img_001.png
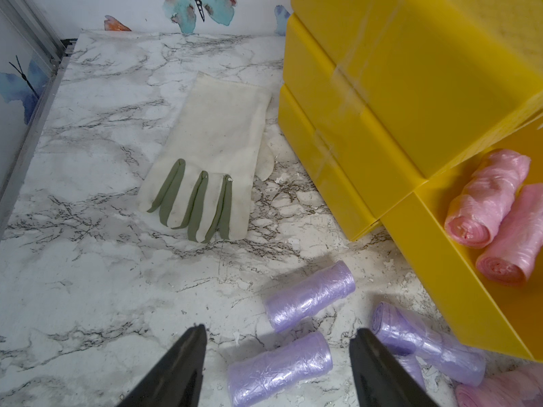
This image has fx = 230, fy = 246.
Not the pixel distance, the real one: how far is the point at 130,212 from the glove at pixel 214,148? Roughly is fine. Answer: Approximately 14 centimeters.
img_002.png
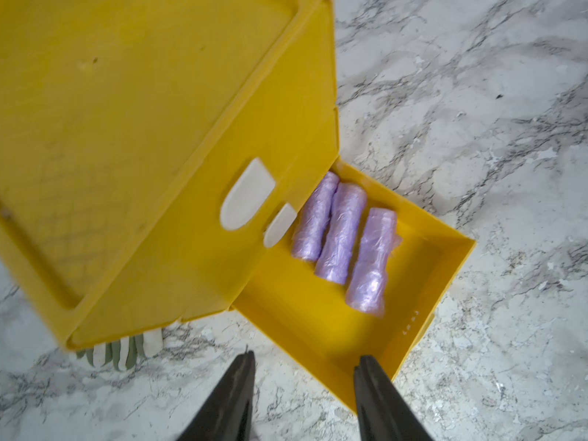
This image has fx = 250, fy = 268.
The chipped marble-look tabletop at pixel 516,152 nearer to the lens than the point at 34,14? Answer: No.
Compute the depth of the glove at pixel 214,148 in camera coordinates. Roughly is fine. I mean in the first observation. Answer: Approximately 33 centimeters.
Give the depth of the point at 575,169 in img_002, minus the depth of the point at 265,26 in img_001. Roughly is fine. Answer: -18 centimeters.
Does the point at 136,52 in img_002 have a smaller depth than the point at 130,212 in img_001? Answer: Yes.
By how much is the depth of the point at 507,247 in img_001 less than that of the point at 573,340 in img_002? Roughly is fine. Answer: 4 centimeters.
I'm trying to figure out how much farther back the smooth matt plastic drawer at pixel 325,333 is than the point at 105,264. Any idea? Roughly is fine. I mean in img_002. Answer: Approximately 18 centimeters.
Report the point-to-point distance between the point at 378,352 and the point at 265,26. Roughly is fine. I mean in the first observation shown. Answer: Approximately 52 centimeters.
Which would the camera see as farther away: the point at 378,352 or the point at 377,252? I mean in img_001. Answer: The point at 377,252.
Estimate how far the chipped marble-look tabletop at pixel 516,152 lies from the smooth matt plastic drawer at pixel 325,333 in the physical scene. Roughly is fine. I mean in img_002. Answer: Approximately 30 centimeters.
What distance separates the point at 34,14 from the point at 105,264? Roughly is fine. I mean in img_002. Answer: Approximately 15 centimeters.
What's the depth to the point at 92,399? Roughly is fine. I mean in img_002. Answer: Approximately 33 centimeters.
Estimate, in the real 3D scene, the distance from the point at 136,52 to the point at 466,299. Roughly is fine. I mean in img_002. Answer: Approximately 34 centimeters.
